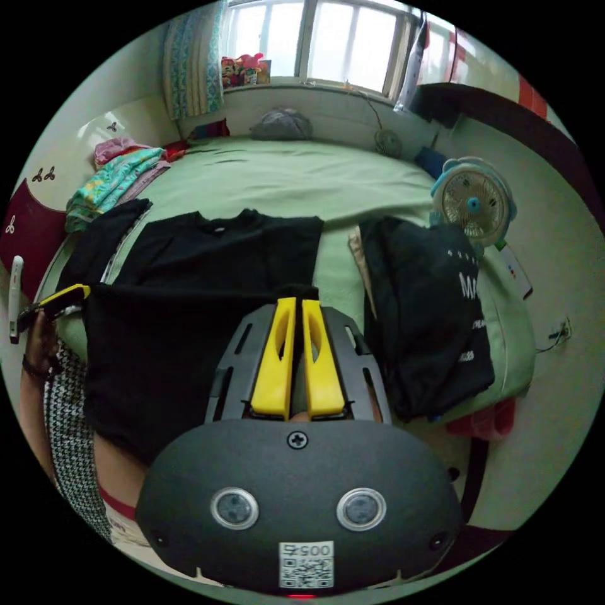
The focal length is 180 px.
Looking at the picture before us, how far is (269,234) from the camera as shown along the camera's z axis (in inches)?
13.58

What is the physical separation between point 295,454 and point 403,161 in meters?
1.598

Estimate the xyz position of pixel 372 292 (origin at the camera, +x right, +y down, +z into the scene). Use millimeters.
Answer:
(103, -21, 257)

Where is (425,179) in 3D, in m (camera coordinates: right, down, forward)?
(0.737, -0.773, 0.756)

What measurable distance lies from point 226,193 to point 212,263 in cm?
30.3

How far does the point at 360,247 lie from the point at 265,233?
20.0cm

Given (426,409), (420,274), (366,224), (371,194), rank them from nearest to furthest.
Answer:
(426,409) → (420,274) → (366,224) → (371,194)

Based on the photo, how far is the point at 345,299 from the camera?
12.04 inches

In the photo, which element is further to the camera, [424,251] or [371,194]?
[371,194]

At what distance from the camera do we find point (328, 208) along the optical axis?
0.437m

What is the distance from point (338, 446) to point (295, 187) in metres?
0.603

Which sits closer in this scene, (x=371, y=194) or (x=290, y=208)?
(x=290, y=208)

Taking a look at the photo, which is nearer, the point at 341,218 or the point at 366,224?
the point at 366,224

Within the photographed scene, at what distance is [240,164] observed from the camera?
599 millimetres

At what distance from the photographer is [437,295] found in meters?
0.216

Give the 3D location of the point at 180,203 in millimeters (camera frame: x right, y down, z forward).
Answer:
(-397, -327, 422)

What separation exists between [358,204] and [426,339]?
17.07 inches

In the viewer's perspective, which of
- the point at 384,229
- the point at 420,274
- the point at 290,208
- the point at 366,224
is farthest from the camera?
the point at 290,208

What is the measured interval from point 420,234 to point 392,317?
190 mm

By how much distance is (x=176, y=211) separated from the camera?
40.0 cm

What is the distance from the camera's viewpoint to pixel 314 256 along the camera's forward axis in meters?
0.332

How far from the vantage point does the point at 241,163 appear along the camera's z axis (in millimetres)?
609

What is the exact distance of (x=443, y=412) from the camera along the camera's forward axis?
16.2cm
